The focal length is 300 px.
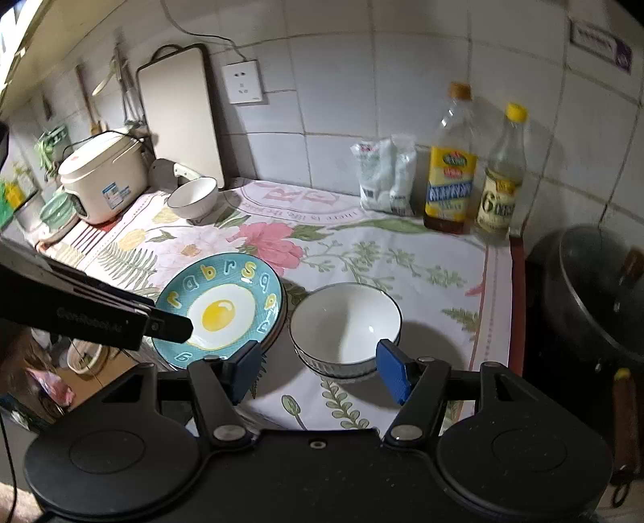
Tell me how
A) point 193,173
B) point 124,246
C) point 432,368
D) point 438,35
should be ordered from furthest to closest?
point 193,173 → point 124,246 → point 438,35 → point 432,368

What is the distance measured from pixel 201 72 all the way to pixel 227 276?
449 mm

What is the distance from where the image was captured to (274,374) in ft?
1.204

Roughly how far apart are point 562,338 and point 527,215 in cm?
25.8

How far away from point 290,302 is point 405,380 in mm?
348

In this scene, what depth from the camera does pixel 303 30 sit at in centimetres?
38.1

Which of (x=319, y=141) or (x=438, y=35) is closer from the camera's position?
(x=438, y=35)

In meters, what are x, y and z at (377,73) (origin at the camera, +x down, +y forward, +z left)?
(-0.337, 0.398, -0.100)

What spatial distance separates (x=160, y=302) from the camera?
41.3 centimetres

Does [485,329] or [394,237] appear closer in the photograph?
[485,329]

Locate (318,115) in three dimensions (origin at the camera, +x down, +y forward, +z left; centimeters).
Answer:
(-31.1, 50.9, -0.4)

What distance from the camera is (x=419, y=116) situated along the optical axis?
42.6 centimetres

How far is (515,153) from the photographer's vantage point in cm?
35.1

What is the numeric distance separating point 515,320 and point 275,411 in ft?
1.168

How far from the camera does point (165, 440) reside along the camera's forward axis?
0.050m

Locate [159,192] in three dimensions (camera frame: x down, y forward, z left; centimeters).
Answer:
(-24.9, 74.9, 45.0)

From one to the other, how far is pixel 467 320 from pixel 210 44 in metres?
0.701

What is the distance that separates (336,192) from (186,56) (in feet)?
1.533

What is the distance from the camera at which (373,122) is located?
0.473 metres

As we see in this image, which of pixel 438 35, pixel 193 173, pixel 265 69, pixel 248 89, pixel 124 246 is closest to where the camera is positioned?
pixel 438 35

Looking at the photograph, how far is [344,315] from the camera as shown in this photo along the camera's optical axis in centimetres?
37.1

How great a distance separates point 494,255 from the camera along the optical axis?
451mm

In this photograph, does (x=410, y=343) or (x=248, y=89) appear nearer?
(x=410, y=343)
